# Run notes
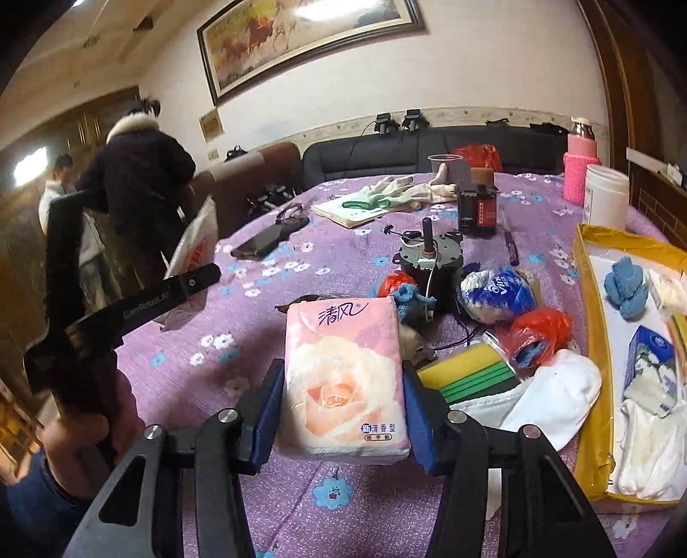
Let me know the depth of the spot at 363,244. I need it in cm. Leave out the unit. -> 36.7
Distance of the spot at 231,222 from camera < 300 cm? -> Yes.
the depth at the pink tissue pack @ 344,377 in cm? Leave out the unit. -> 10.4
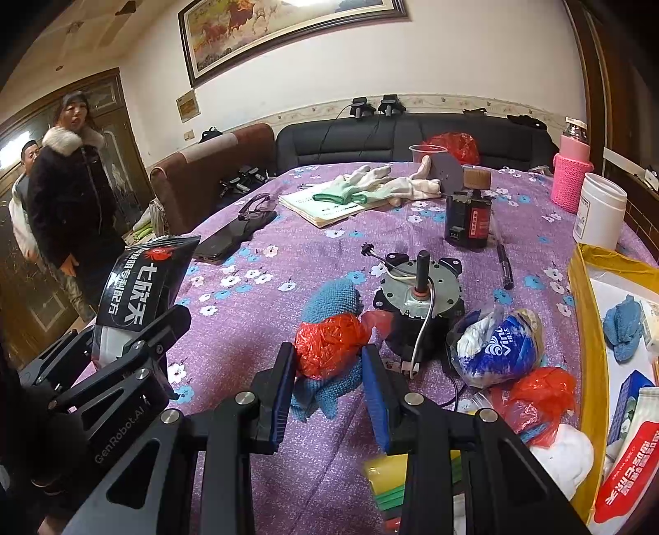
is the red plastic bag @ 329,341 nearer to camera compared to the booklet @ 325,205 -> Yes.
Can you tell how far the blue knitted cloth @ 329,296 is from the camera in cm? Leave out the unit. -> 13.4
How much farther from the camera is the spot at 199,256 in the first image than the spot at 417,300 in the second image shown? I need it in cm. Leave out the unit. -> 4.5
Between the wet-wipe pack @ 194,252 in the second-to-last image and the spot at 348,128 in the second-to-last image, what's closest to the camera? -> wet-wipe pack @ 194,252 in the second-to-last image
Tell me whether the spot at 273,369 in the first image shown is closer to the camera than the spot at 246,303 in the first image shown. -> Yes.
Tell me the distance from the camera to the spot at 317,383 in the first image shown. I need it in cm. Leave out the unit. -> 10.4
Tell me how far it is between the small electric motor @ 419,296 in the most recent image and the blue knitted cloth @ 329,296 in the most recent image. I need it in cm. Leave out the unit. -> 6.1
